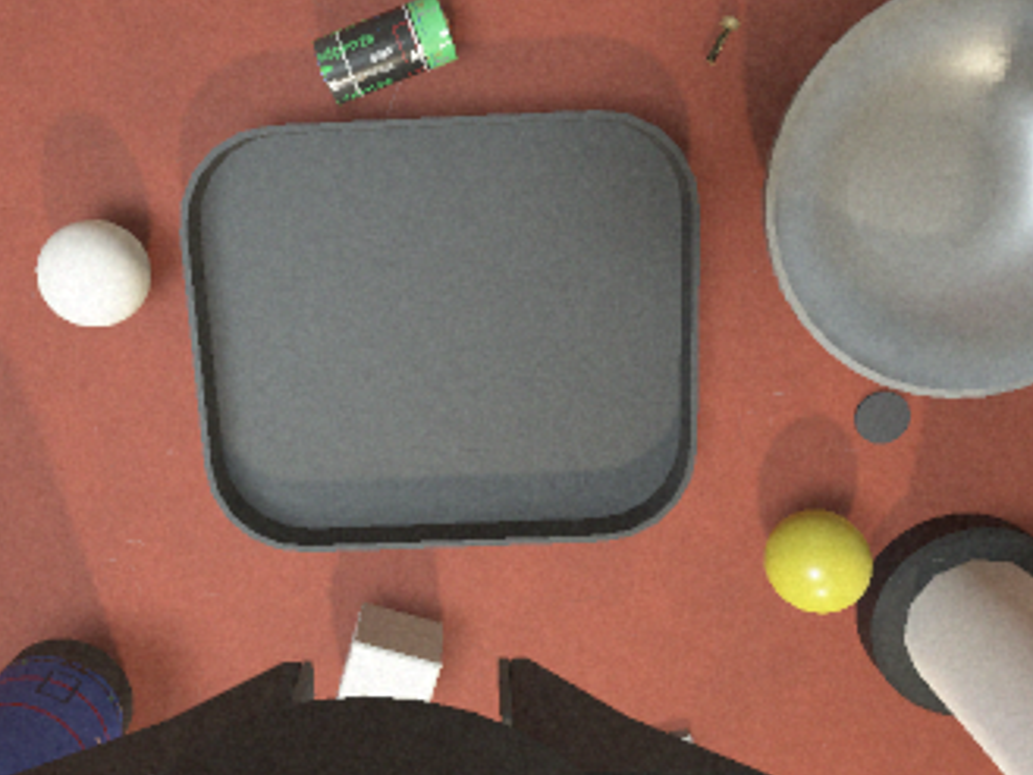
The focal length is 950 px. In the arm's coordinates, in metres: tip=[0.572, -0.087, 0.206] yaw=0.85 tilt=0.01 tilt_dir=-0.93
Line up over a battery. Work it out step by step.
Battery: at (384, 48)
Where the gripper would land: (441, 339)
Error right in the image ≈ -0.018 m
Error up in the image ≈ 0.116 m
Image right, in the arm's axes = (cos(yaw), sin(yaw)) = (cos(0.85), sin(0.85)) = (0.660, 0.751)
Image up, in the arm's axes = (-sin(yaw), cos(yaw)) = (-0.751, 0.660)
Move = error right × image right + error up × image up = -0.018 × (0.660, 0.751) + 0.116 × (-0.751, 0.660) = (-0.099, 0.063) m
Goal = tip + move = (0.572, -0.087) + (-0.099, 0.063) = (0.473, -0.024) m
Distance to move = √((-0.099)² + 0.063²) = 0.117 m
Lined up to begin with (within 0.02 m)? 0.117 ≥ 0.02, so no
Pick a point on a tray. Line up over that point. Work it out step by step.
Tray: at (444, 331)
Where the gripper would land: (441, 339)
Error right in the image ≈ 0.001 m
Error up in the image ≈ 0.003 m
Image right, in the arm's axes = (cos(yaw), sin(yaw)) = (cos(0.85), sin(0.85)) = (0.660, 0.751)
Image up, in the arm's axes = (-sin(yaw), cos(yaw)) = (-0.751, 0.660)
Move = error right × image right + error up × image up = 0.001 × (0.660, 0.751) + 0.003 × (-0.751, 0.660) = (-0.002, 0.003) m
Goal = tip + move = (0.572, -0.087) + (-0.002, 0.003) = (0.570, -0.084) m
Distance to move = √((-0.002)² + 0.003²) = 0.004 m
Lined up to begin with (within 0.02 m)? 0.004 < 0.02, so yes
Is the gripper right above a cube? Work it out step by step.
Cube: at (394, 657)
Where the gripper would land: (441, 339)
Error right in the image ≈ -0.022 m
Error up in the image ≈ -0.128 m
Image right, in the arm's axes = (cos(yaw), sin(yaw)) = (cos(0.85), sin(0.85)) = (0.660, 0.751)
Image up, in the arm's axes = (-sin(yaw), cos(yaw)) = (-0.751, 0.660)
Move = error right × image right + error up × image up = -0.022 × (0.660, 0.751) + (-0.128) × (-0.751, 0.660) = (0.082, -0.101) m
Goal = tip + move = (0.572, -0.087) + (0.082, -0.101) = (0.654, -0.188) m
Distance to move = √(0.082² + (-0.101)²) = 0.130 m
Lined up (within 0.02 m)? 0.130 ≥ 0.02, so no
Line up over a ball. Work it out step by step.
Ball: at (92, 274)
Where the gripper would land: (441, 339)
Error right in the image ≈ -0.131 m
Error up in the image ≈ 0.035 m
Image right, in the arm's axes = (cos(yaw), sin(yaw)) = (cos(0.85), sin(0.85)) = (0.660, 0.751)
Image up, in the arm's axes = (-sin(yaw), cos(yaw)) = (-0.751, 0.660)
Move = error right × image right + error up × image up = -0.131 × (0.660, 0.751) + 0.035 × (-0.751, 0.660) = (-0.113, -0.075) m
Goal = tip + move = (0.572, -0.087) + (-0.113, -0.075) = (0.459, -0.162) m
Distance to move = √((-0.113)² + (-0.075)²) = 0.136 m
Lined up to begin with (within 0.02 m)? 0.136 ≥ 0.02, so no
